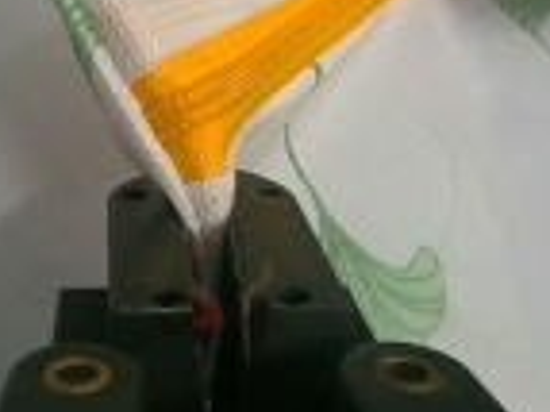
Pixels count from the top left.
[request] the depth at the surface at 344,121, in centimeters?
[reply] I'd say 17.8 cm.
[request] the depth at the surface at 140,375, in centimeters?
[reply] I'd say 6.7 cm.
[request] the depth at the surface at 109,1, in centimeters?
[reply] I'd say 13.3 cm.
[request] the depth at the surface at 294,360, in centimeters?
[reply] I'd say 7.7 cm.
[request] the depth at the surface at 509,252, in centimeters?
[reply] I'd say 19.5 cm.
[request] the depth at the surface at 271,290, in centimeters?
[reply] I'd say 8.1 cm.
